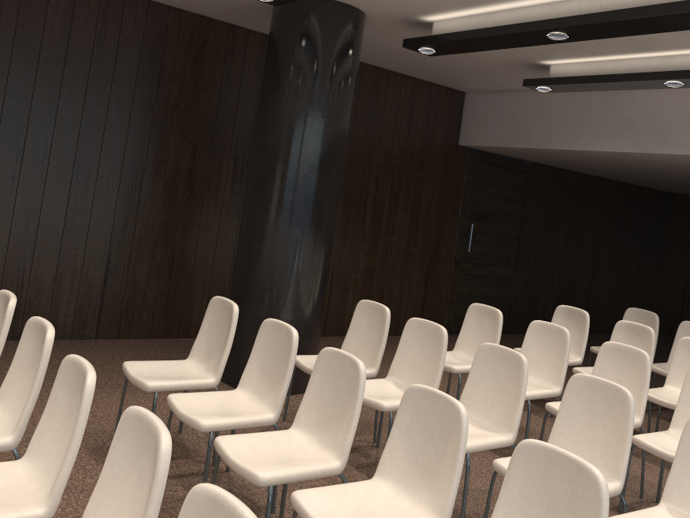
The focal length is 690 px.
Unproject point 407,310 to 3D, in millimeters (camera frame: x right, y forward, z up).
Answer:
(775, 8733, -619)

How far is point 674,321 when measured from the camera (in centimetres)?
1213

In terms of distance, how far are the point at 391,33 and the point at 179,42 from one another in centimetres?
203

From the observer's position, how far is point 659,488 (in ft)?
15.0

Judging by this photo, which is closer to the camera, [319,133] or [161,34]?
[319,133]

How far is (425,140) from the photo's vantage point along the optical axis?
8480mm

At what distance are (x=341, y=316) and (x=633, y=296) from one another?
616 centimetres

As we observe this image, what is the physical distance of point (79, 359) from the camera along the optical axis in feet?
8.58

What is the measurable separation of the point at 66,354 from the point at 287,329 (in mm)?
2893

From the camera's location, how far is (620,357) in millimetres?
4841

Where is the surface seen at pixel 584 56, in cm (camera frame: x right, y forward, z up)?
(215, 601, 180)

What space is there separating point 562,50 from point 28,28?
4.58 metres

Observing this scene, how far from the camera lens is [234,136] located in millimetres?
6894

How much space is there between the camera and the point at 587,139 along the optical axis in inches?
289

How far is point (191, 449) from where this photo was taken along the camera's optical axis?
4.32 m

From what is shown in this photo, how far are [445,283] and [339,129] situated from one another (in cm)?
401

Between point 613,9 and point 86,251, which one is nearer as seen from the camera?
point 613,9

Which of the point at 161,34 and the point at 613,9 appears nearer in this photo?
the point at 613,9

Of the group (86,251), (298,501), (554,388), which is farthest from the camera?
(86,251)

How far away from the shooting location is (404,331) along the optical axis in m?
4.70

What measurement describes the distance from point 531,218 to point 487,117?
2.09 m

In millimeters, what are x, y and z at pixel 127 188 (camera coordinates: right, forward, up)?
(-2012, 6332, 653)

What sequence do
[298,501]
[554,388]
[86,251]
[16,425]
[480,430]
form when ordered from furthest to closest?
1. [86,251]
2. [554,388]
3. [480,430]
4. [16,425]
5. [298,501]
